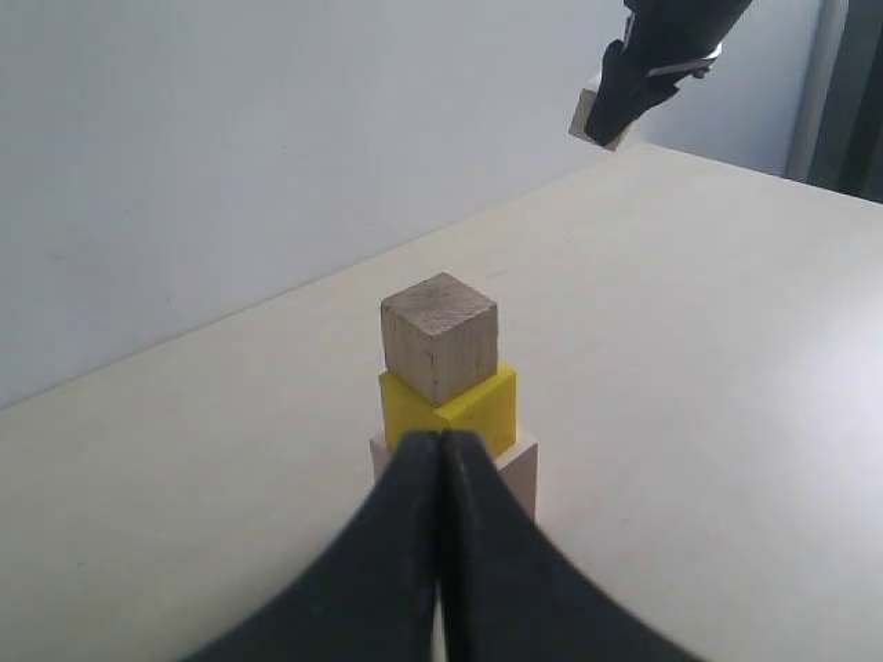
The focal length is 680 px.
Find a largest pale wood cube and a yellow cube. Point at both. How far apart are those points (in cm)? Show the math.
Largest pale wood cube: at (439, 323), depth ≈ 36.7 cm
Yellow cube: at (483, 410), depth ≈ 39.7 cm
Gap in the image plane ≈ 5.8 cm
Depth gap = 39.7 − 36.7 = 3.0 cm
Straight-line distance = √(gap in the image plane² + depth gap²) = √(5.8² + 3.0²) = 6.5 cm
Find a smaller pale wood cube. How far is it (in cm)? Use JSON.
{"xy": [519, 462], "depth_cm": 43.7}
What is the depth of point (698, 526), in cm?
47.5
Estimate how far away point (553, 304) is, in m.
0.727
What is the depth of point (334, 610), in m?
0.066
